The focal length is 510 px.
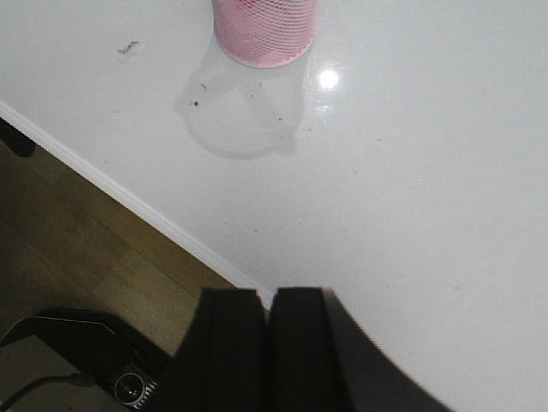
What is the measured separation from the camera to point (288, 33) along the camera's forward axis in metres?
0.37

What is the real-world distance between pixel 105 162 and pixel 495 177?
28.0 cm

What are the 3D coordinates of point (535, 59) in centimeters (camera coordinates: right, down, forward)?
(20.4, -11.4, 40.6)

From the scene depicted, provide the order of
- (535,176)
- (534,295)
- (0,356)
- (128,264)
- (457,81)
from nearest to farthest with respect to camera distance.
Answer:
(534,295), (535,176), (457,81), (0,356), (128,264)

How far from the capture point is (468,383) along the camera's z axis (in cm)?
32.9

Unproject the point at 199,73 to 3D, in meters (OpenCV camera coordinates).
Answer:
(-0.058, -0.103, 0.396)

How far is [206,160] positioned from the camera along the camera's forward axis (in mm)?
373

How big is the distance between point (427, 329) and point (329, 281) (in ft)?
0.23

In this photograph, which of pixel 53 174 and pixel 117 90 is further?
pixel 53 174

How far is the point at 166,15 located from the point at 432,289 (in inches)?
11.51

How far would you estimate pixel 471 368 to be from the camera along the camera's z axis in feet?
1.09

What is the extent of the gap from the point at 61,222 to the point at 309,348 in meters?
1.23

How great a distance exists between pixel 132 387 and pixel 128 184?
0.72 meters

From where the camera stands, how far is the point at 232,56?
399 millimetres

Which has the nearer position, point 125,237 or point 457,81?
point 457,81

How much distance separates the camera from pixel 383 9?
0.42 meters

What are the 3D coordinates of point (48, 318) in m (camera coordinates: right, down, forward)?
(-0.452, 0.224, 1.032)

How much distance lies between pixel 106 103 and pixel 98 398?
26.03 inches

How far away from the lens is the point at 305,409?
0.08 m

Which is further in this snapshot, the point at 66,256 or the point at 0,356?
the point at 66,256

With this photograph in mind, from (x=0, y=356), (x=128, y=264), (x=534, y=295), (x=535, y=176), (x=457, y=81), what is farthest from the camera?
(x=128, y=264)

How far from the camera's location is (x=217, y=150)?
1.234 feet

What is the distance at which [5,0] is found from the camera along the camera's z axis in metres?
0.41
